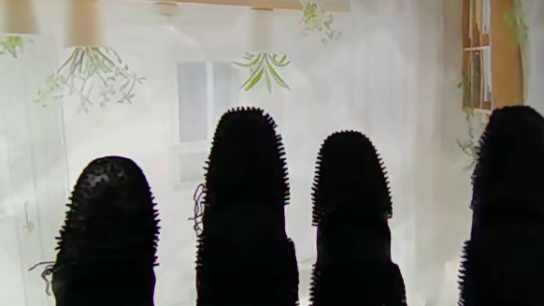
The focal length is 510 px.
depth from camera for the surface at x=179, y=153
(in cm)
About 63.7cm.
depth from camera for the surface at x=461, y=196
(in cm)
About 96.7cm.
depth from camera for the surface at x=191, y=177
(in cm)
About 64.8cm.
